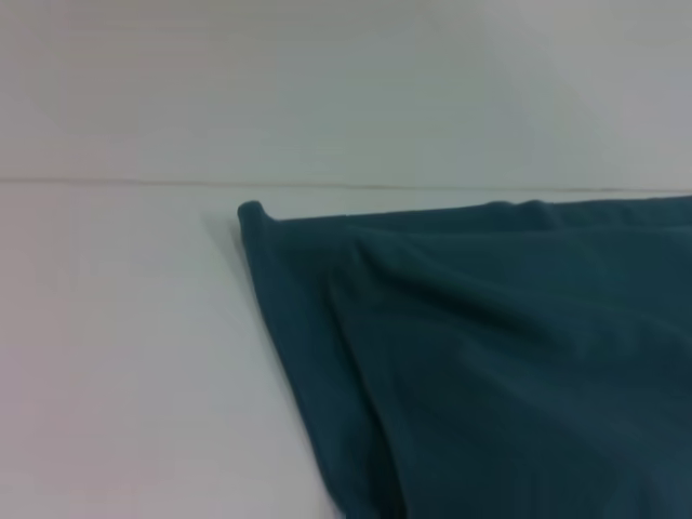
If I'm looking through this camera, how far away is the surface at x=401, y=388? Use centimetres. 27.4 centimetres.
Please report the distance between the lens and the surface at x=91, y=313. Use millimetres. 268 millimetres.
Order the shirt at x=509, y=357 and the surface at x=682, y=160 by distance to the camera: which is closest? The shirt at x=509, y=357.
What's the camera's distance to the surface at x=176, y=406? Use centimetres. 24.5 centimetres.
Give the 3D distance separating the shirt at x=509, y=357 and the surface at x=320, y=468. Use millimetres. 107 millimetres.
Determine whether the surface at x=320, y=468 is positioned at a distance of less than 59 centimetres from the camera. Yes.
